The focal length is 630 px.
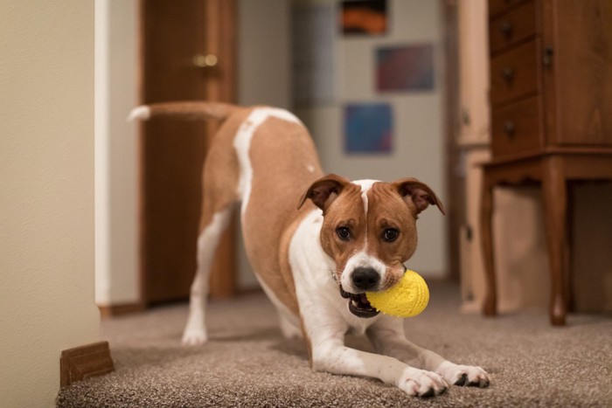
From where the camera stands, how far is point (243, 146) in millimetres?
2559

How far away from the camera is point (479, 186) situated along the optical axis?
11.2 ft

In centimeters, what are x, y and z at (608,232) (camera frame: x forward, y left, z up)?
(319, -153, -15)

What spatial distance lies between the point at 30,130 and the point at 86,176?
0.23m

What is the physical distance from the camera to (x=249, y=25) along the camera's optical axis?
16.6ft

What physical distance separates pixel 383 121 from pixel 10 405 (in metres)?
4.77

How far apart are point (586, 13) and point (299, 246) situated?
1668mm

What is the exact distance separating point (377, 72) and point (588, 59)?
345 centimetres

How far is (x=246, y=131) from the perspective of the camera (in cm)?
259

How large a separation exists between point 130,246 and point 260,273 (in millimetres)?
1623

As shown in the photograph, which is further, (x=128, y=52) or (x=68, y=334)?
(x=128, y=52)

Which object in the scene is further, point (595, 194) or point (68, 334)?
point (595, 194)

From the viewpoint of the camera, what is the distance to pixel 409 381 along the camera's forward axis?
1554mm

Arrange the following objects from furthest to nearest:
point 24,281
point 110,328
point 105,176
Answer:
1. point 105,176
2. point 110,328
3. point 24,281

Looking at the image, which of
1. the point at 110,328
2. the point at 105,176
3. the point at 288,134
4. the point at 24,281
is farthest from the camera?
the point at 105,176

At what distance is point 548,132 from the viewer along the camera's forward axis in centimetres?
267

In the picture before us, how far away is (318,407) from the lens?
1.59 meters

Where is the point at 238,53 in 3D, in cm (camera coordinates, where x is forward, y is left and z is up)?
(489, 53, 117)

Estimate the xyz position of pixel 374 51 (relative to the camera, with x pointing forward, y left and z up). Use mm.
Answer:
(6047, -659, 1470)

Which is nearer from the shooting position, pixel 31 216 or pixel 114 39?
pixel 31 216

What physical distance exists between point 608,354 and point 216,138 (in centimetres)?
171

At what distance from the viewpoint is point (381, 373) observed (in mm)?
1653

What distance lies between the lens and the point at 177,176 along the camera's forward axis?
4.31 meters
